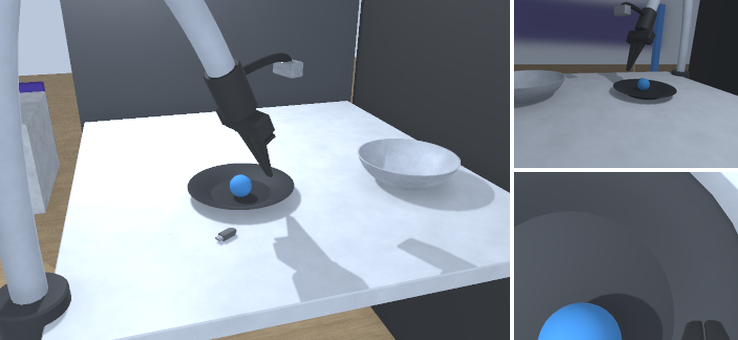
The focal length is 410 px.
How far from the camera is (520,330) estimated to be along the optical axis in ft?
0.77

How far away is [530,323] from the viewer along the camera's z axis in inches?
9.14

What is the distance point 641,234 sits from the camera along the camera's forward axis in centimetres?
21.8

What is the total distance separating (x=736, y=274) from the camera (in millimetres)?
199
